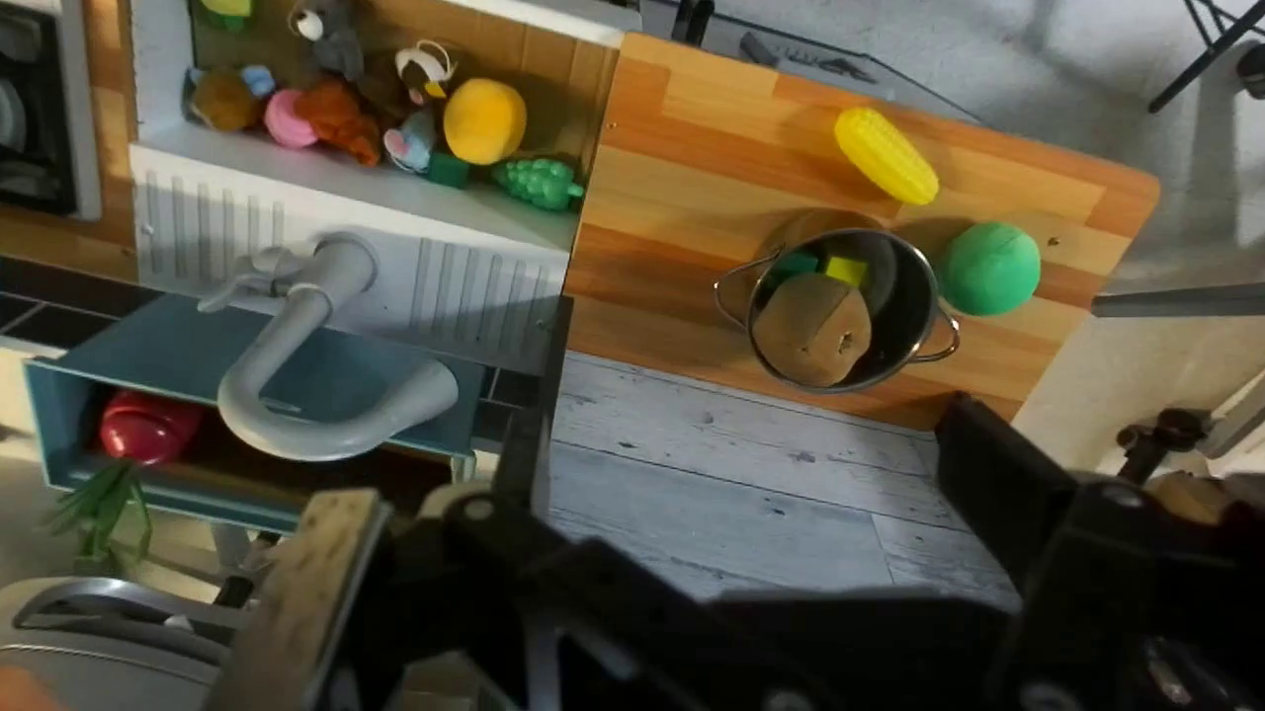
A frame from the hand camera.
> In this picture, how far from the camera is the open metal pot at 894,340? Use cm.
53.4
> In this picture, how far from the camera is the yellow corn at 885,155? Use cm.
47.7
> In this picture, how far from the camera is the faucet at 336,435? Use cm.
39.1
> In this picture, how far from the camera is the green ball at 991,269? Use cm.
49.9
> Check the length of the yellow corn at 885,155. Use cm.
8.9
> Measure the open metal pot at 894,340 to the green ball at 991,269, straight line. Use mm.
80
